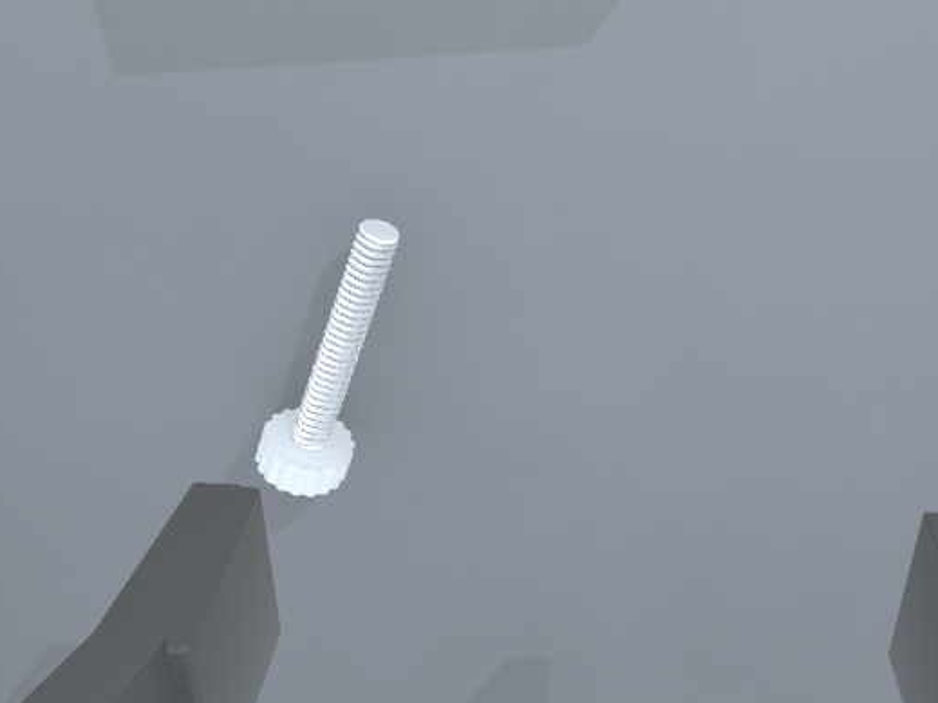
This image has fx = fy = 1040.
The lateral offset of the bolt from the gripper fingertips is 4.3 centimeters left.
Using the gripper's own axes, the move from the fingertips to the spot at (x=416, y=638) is 3.3 centimeters left, 6.7 centimeters down and 5.0 centimeters forward.
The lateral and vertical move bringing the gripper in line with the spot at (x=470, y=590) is 2.2 centimeters left and 5.3 centimeters down.
